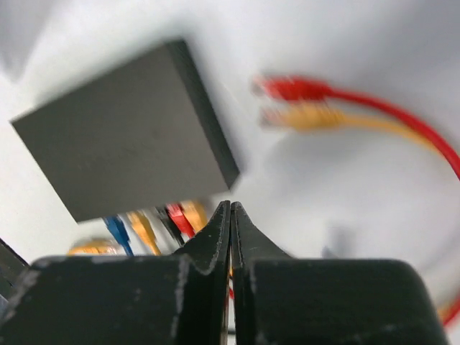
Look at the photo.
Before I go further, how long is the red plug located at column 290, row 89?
4.4 centimetres

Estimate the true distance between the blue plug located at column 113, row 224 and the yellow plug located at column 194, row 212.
8.4 centimetres

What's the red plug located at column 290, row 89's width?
1.3 centimetres

